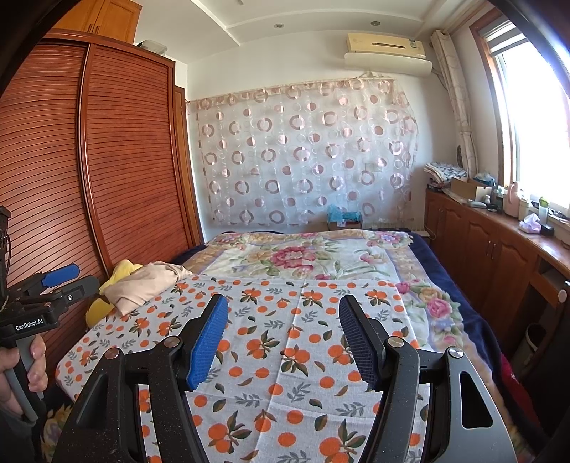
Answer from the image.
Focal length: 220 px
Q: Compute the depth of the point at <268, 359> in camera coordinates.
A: 29.1 cm
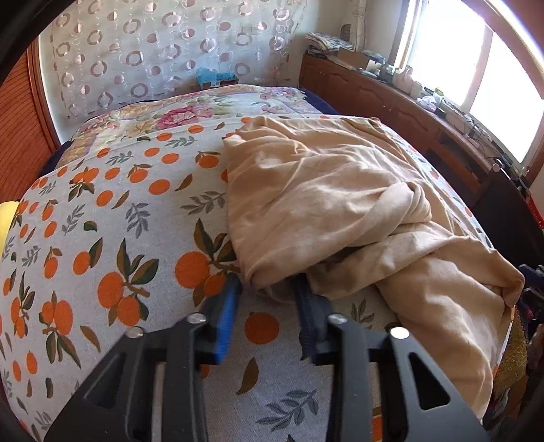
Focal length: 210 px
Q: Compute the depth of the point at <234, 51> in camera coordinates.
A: 131.8 cm
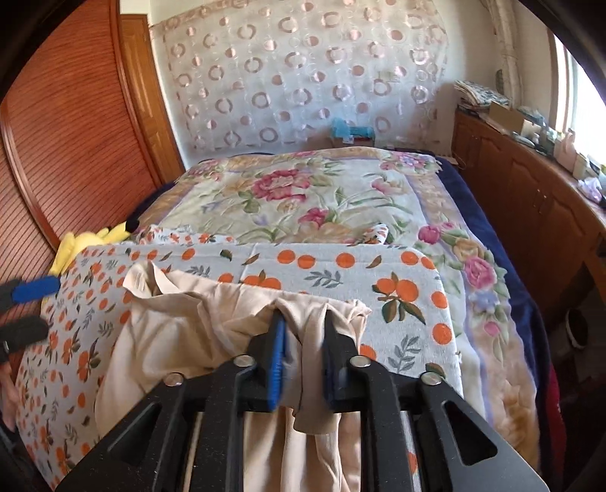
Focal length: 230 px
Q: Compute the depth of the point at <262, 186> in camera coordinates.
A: 103.1 cm
